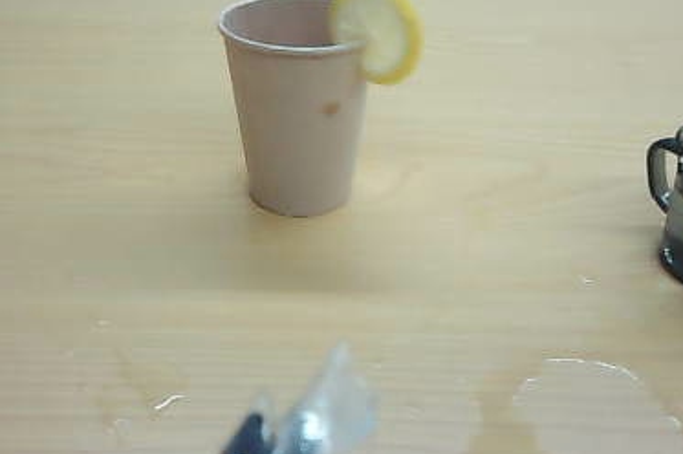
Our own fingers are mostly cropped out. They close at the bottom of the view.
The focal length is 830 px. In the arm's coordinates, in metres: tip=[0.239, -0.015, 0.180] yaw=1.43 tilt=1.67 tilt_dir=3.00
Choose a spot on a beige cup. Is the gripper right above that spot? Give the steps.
Beige cup: at (293, 103)
Spot straight below the gripper: below the picture
Gap right in the picture ≈ -0.021 m
Gap up in the picture ≈ 0.274 m
Picture right, in the arm's axes = (cos(yaw), sin(yaw)) = (cos(1.43), sin(1.43)) = (0.140, 0.990)
Picture up, in the arm's axes = (-sin(yaw), cos(yaw)) = (-0.990, 0.140)
Move = gap right × picture right + gap up × picture up = -0.021 × (0.140, 0.990) + 0.274 × (-0.990, 0.140) = (-0.274, 0.018) m
New position = tip + move = (0.239, -0.015) + (-0.274, 0.018) = (-0.035, 0.003) m
Length of the move = √((-0.274)² + 0.018²) = 0.275 m
Lined up (within 0.02 m)? 0.275 ≥ 0.02, so no
